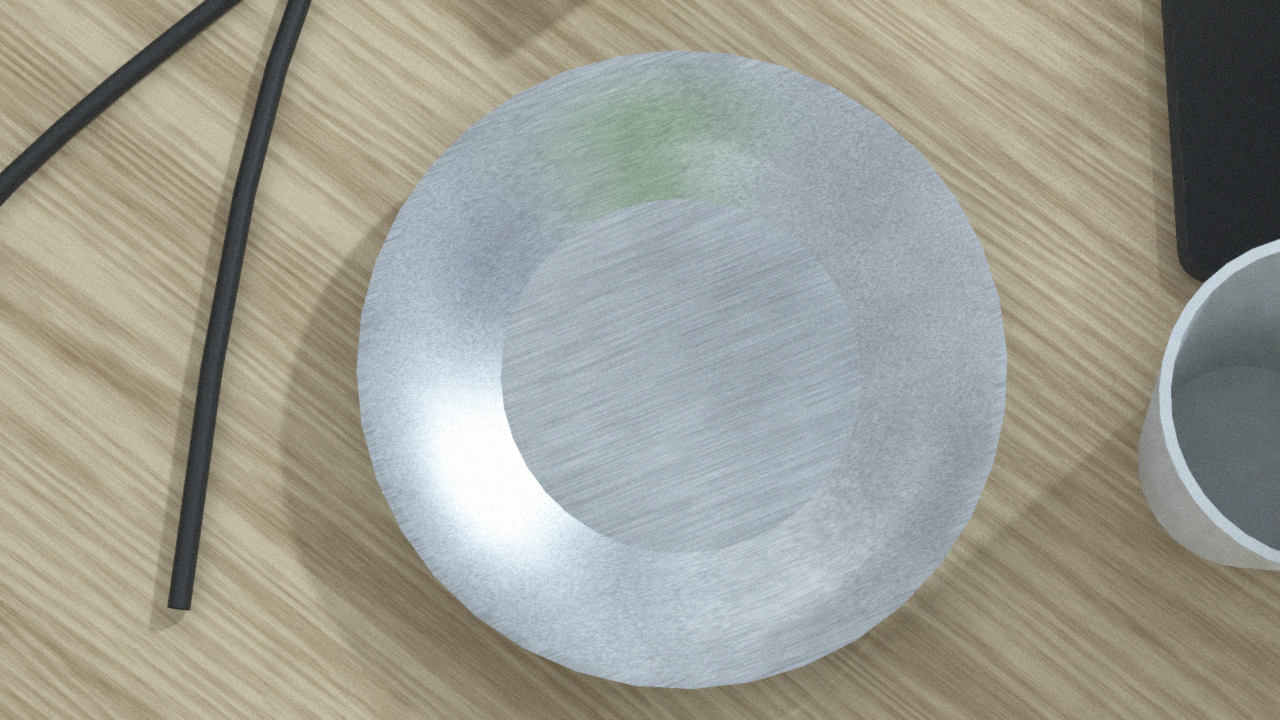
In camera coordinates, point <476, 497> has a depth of twenty-nine inches.
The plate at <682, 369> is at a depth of thirty inches.
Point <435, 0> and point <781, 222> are five inches apart.
